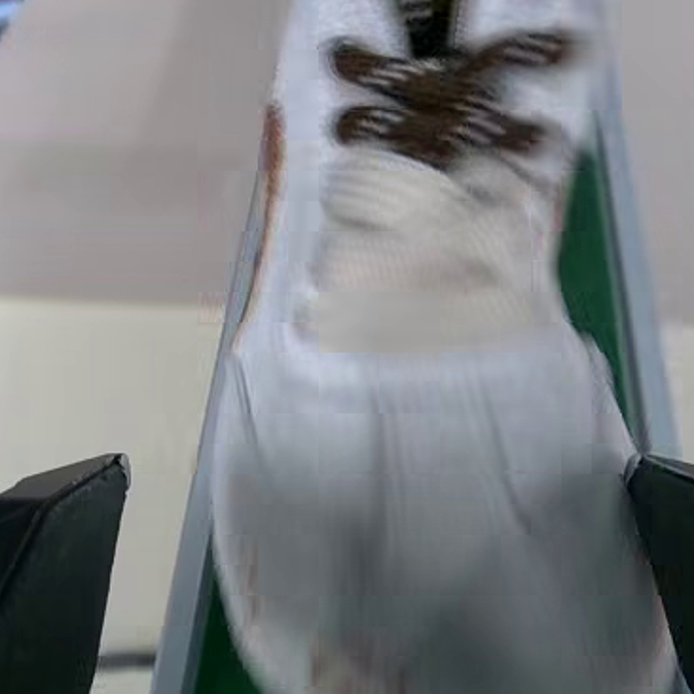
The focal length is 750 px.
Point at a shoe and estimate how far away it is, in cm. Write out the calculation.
Pixel: (442, 463)
Opposite edges: (221, 420), (606, 369)
Apparent span = √((606 - 221)² + (420 - 369)²) = 388 px
True span ≈ 5.8 cm
Distance from the camera = focal length × true span / apparent span = 750 × 5.8 / 388 = 11.2 cm
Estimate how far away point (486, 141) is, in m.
0.12
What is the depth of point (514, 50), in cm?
12.3
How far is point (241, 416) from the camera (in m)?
0.11
